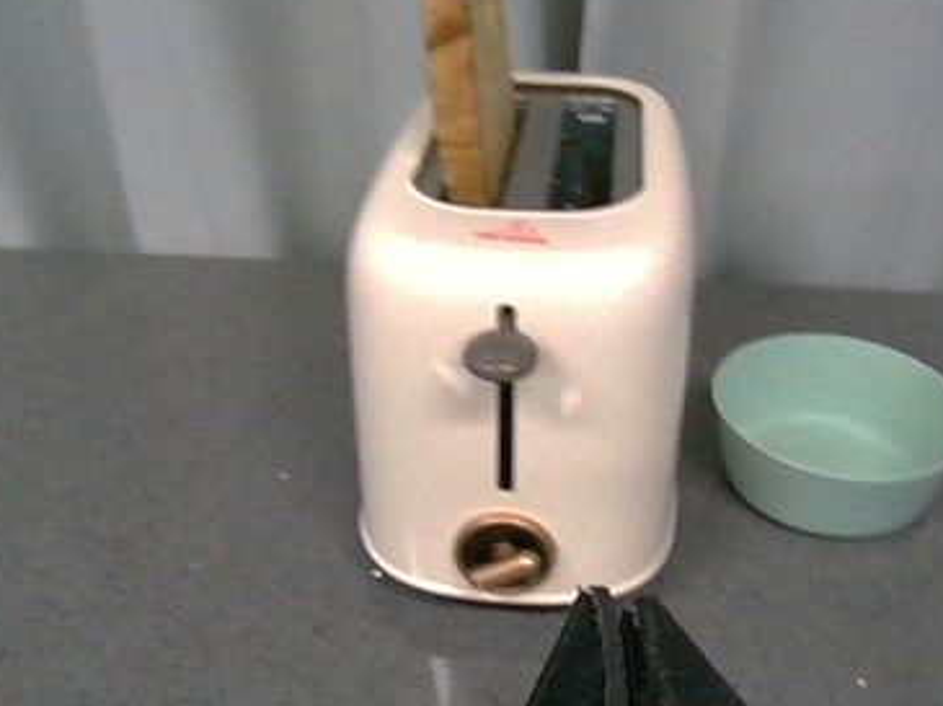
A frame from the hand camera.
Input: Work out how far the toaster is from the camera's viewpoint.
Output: 34.1 cm
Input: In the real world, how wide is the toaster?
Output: 12.1 cm
